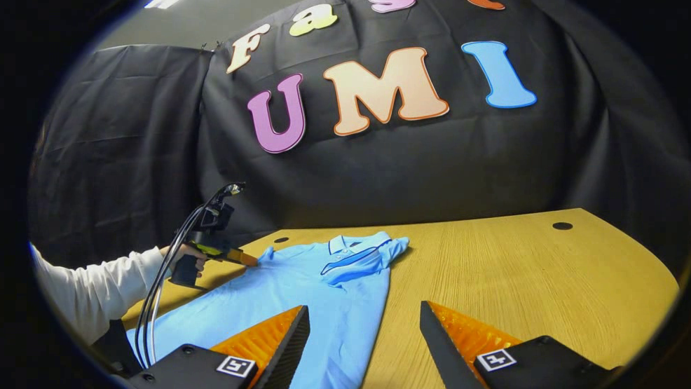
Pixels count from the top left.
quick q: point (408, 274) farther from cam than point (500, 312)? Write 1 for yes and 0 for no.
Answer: 1
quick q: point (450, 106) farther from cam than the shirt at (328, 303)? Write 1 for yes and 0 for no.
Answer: 1
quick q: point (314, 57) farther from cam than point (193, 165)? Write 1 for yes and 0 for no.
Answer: 0
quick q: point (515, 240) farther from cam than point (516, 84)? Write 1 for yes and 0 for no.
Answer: 0
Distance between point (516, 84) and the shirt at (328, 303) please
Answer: about 0.772m
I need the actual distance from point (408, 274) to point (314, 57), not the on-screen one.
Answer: about 0.823m
